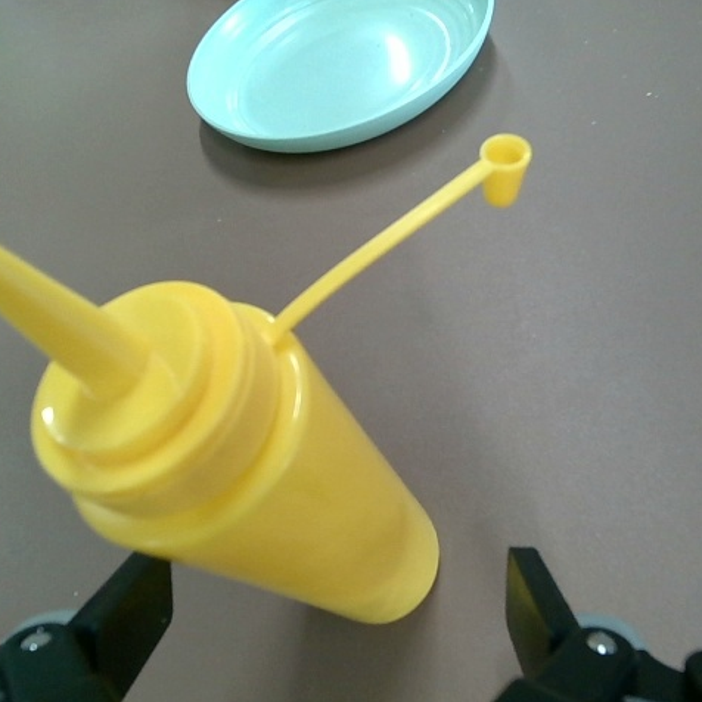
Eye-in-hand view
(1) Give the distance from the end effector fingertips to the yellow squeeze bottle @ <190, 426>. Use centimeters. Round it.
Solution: About 10 centimeters.
